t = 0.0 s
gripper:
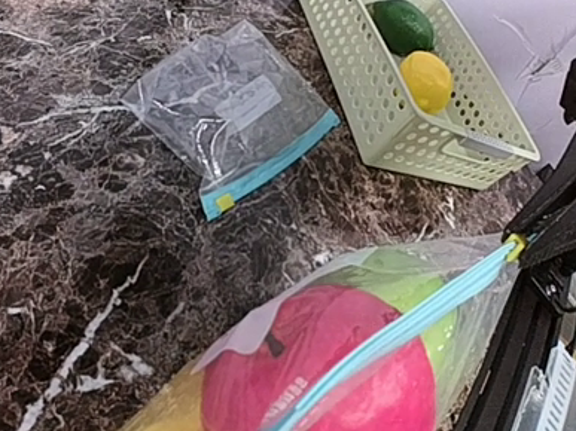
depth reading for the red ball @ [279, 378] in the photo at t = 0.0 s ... 13.7cm
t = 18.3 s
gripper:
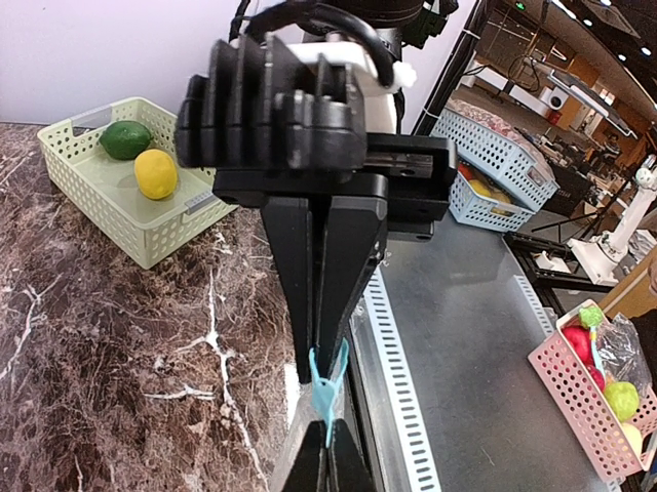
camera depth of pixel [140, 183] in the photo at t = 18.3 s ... 45.5cm
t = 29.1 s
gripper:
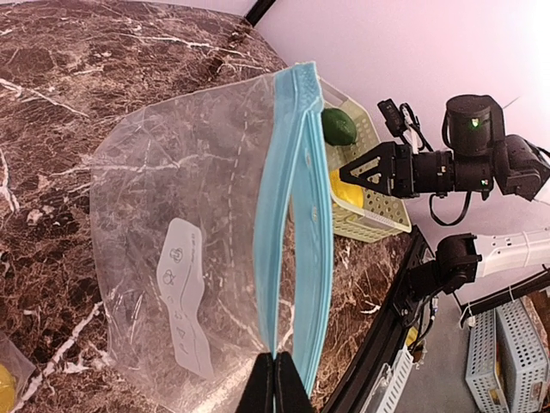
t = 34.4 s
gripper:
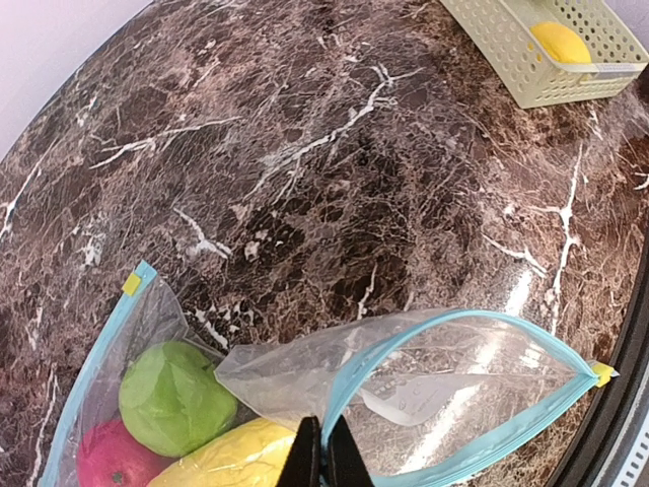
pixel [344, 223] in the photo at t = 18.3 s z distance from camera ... 12.6cm
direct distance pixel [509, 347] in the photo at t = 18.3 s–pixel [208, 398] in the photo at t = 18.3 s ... 45.3cm
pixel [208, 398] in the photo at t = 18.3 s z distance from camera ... 31.8cm
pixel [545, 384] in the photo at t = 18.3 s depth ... 45.4cm
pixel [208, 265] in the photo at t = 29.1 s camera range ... 25.3cm
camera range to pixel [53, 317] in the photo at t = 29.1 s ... 17.7cm
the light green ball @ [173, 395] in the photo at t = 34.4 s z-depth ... 18.1cm
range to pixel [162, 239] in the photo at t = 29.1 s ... 24.9cm
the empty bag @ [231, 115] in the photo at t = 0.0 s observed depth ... 38.4cm
